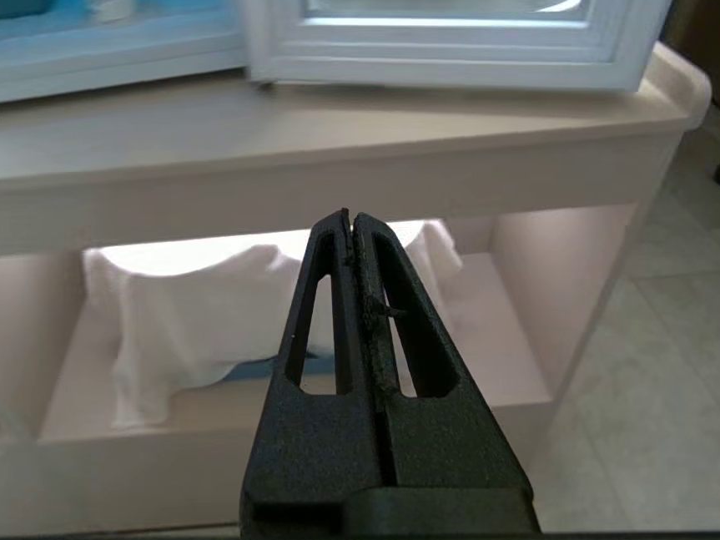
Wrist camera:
**Is the point at (3, 267) at a shallower depth than the point at (708, 356)?**
yes

**How far apart are the point at (700, 329) and the point at (61, 334) in real space, point to point in millimetres? Roughly is fine. Just the number.**
1493

**Tell me how far into the scene the point at (193, 403) sits, measured from the camera. [millimetres] Roughly is fine. Just the number.**
849

**Estimate the distance from the camera to the point at (700, 329). [millimetres] Roughly is fine. Just the number.**
1465

**The point at (202, 156) — depth in millimetres? Roughly is fine. Just the number.**
483

**Which is farther away in this picture, the point at (482, 233) or the point at (61, 334)?**
point at (482, 233)

**Distance of the point at (482, 233) relative to the point at (193, 403) in millimetres? Roughly is fine. Just the number.**
624

